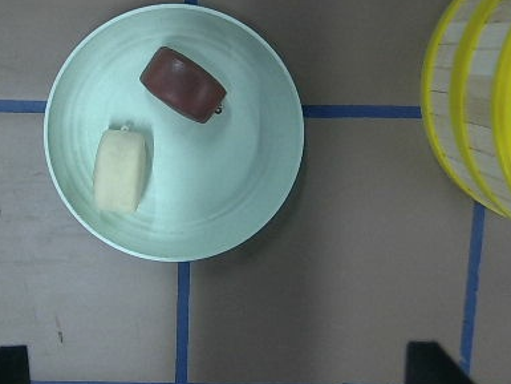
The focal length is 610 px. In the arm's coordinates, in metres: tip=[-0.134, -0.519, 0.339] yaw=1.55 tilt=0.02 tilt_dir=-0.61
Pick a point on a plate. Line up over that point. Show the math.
Plate: pixel (242, 184)
Where the gripper would land: (185, 157)
Gap right in the picture ≈ 0.045 m
Gap up in the picture ≈ -0.021 m
Picture right, in the arm's axes = (cos(yaw), sin(yaw)) = (cos(1.55), sin(1.55)) = (0.021, 1.000)
Picture up, in the arm's axes = (-sin(yaw), cos(yaw)) = (-1.000, 0.021)
Move = gap right × picture right + gap up × picture up = 0.045 × (0.021, 1.000) + (-0.021) × (-1.000, 0.021) = (0.022, 0.045) m
Goal = tip + move = (-0.134, -0.519) + (0.022, 0.045) = (-0.112, -0.474) m
Distance to move = √(0.022² + 0.045²) = 0.050 m
Already lined up (within 0.02 m)? 0.050 ≥ 0.02, so no
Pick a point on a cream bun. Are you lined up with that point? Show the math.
Cream bun: pixel (118, 170)
Where the gripper would land: (185, 157)
Gap right in the picture ≈ -0.051 m
Gap up in the picture ≈ -0.003 m
Picture right, in the arm's axes = (cos(yaw), sin(yaw)) = (cos(1.55), sin(1.55)) = (0.021, 1.000)
Picture up, in the arm's axes = (-sin(yaw), cos(yaw)) = (-1.000, 0.021)
Move = gap right × picture right + gap up × picture up = -0.051 × (0.021, 1.000) + (-0.003) × (-1.000, 0.021) = (0.002, -0.051) m
Goal = tip + move = (-0.134, -0.519) + (0.002, -0.051) = (-0.132, -0.570) m
Distance to move = √(0.002² + (-0.051)²) = 0.051 m
Lined up (within 0.02 m)? 0.051 ≥ 0.02, so no
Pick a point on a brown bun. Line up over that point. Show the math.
Brown bun: pixel (183, 84)
Where the gripper would land: (185, 157)
Gap right in the picture ≈ -0.002 m
Gap up in the picture ≈ 0.061 m
Picture right, in the arm's axes = (cos(yaw), sin(yaw)) = (cos(1.55), sin(1.55)) = (0.021, 1.000)
Picture up, in the arm's axes = (-sin(yaw), cos(yaw)) = (-1.000, 0.021)
Move = gap right × picture right + gap up × picture up = -0.002 × (0.021, 1.000) + 0.061 × (-1.000, 0.021) = (-0.061, -0.001) m
Goal = tip + move = (-0.134, -0.519) + (-0.061, -0.001) = (-0.195, -0.520) m
Distance to move = √((-0.061)² + (-0.001)²) = 0.061 m
Already lined up (within 0.02 m)? 0.061 ≥ 0.02, so no
